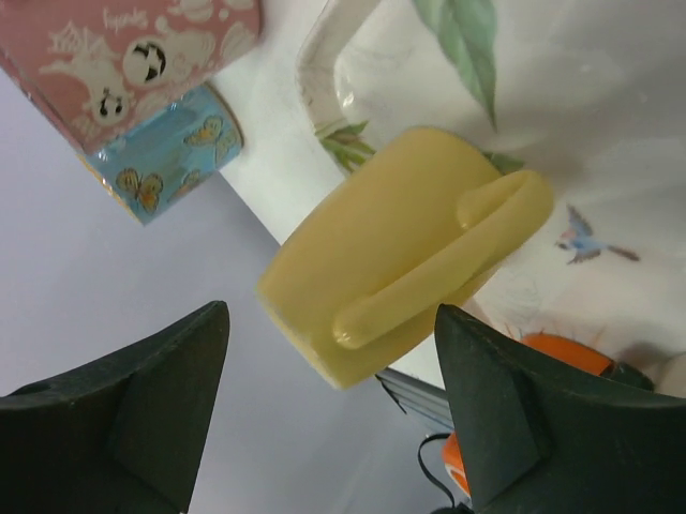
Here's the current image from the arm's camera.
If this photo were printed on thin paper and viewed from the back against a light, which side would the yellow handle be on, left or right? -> left
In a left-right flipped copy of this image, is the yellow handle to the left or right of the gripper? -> left
